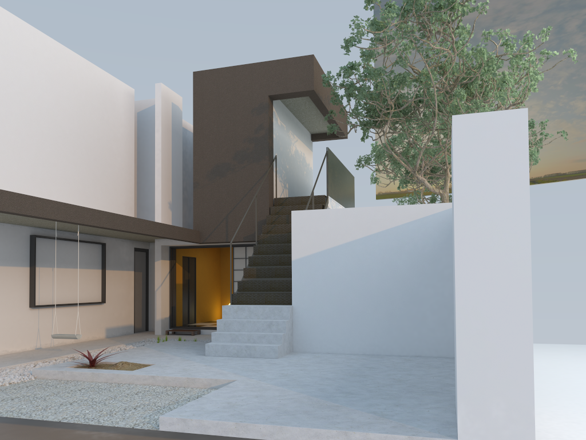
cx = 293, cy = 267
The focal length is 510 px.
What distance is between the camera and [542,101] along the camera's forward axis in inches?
745

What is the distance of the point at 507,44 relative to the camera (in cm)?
807

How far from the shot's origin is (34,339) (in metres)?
9.01

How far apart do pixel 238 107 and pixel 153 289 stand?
4.88 m

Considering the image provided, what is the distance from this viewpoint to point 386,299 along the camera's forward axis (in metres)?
7.61

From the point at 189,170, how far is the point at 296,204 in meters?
5.25

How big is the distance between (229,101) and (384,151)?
3.49 metres

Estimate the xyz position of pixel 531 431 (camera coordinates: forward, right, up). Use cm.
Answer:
(333, 158, -108)

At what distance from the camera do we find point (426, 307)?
7.44m

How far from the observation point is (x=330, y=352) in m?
7.84

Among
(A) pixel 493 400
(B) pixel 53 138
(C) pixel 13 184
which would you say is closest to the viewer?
(A) pixel 493 400

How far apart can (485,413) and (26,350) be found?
8.07m

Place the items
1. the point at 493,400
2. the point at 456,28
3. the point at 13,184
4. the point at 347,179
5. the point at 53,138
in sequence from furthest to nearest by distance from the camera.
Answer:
the point at 347,179
the point at 53,138
the point at 13,184
the point at 456,28
the point at 493,400

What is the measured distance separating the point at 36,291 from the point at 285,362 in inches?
200

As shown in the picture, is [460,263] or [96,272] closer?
[460,263]

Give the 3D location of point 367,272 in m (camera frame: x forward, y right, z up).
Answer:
(7.70, 1.14, -0.07)

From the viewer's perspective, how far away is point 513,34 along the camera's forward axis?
19.6m

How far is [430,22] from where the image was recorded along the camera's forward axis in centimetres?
750

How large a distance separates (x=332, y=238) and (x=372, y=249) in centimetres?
64

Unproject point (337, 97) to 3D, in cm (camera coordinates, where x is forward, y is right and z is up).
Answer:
(997, 89, 336)

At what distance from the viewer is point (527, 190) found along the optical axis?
3379 millimetres

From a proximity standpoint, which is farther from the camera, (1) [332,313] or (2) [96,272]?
(2) [96,272]

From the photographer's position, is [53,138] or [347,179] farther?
[347,179]
